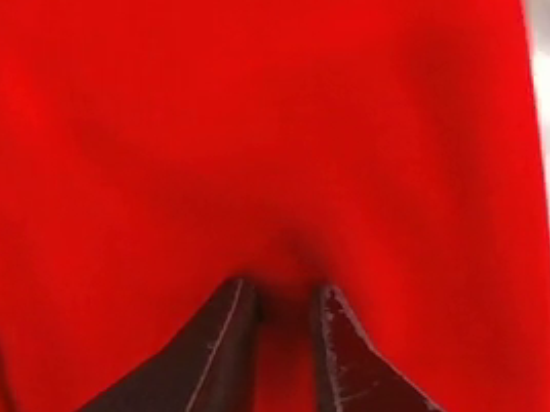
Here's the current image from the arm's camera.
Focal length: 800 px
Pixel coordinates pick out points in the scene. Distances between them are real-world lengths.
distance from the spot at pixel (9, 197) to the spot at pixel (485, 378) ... 10 cm.
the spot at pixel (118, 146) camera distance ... 14 cm.
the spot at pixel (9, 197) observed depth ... 14 cm.
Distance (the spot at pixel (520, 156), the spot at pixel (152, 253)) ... 7 cm.
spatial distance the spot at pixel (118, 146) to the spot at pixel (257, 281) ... 4 cm.
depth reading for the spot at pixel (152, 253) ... 15 cm.
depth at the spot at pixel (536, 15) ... 14 cm.
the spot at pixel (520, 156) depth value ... 15 cm.
